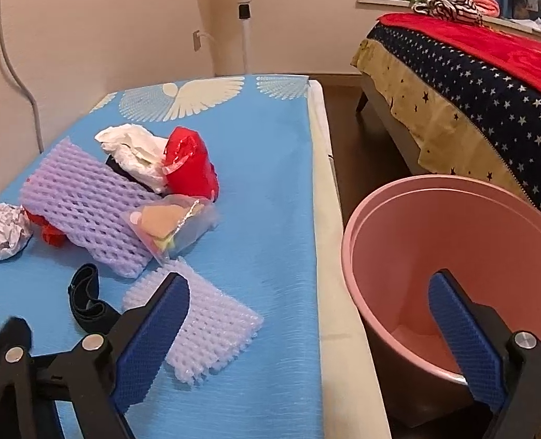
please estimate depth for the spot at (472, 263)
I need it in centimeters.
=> 34.3 centimeters
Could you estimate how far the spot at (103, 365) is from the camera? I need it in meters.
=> 0.068 meters
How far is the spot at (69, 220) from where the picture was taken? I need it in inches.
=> 9.1 inches
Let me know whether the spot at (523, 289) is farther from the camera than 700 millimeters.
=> No
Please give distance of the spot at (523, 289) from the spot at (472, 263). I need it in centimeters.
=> 8.1 centimeters
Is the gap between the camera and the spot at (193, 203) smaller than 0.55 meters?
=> Yes
